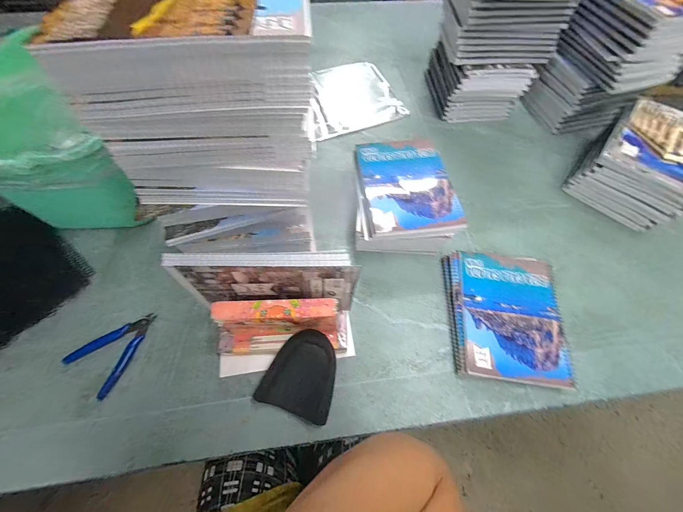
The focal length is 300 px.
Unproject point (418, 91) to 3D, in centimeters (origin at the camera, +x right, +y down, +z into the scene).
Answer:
(19.5, -42.0, 76.6)

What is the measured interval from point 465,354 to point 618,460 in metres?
1.321

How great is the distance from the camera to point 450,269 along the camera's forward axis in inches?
19.87

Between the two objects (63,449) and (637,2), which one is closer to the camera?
(63,449)

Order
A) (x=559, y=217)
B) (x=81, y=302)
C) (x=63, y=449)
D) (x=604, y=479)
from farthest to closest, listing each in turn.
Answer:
(x=604, y=479) → (x=559, y=217) → (x=81, y=302) → (x=63, y=449)

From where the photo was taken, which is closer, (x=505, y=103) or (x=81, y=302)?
(x=81, y=302)

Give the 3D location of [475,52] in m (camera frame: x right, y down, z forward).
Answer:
(0.277, -0.421, 0.621)

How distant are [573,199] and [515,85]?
278 millimetres

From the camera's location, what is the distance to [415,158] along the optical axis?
1.780 ft

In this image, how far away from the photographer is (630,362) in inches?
17.93

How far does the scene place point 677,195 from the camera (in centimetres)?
49.2

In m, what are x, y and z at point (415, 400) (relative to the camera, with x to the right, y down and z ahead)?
(0.105, 0.204, 0.424)

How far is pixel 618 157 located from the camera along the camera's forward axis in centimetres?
50.5

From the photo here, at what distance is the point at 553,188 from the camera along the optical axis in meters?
0.630

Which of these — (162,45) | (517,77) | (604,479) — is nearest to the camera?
(162,45)

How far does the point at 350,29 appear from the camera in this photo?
36.41 inches

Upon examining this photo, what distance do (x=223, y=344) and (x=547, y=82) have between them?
858 mm

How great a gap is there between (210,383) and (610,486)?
5.018 feet

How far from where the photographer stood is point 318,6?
37.64 inches

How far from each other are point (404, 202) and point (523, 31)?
0.457 metres

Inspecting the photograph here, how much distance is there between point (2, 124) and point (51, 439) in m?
0.528

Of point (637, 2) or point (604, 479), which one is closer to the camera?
point (637, 2)

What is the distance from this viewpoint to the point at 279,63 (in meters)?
0.237
